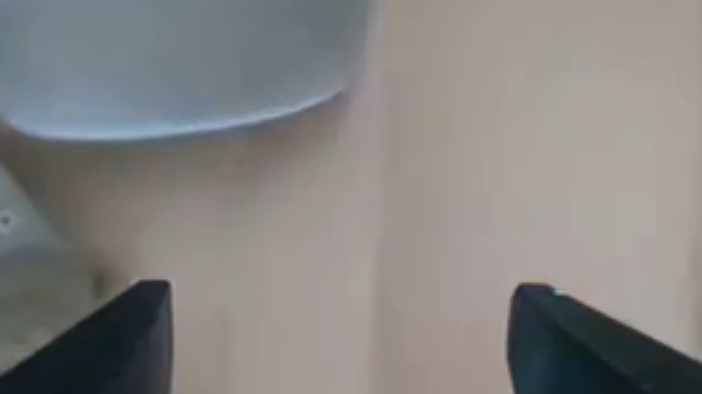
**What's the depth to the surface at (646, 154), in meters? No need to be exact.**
0.27 meters

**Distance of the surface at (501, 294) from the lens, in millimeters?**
263 millimeters

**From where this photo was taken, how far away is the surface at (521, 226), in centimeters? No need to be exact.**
27 centimeters

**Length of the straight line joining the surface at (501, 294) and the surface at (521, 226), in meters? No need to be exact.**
0.02 meters

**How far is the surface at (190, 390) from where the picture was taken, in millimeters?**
264 millimeters

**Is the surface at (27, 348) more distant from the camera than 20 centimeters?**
yes

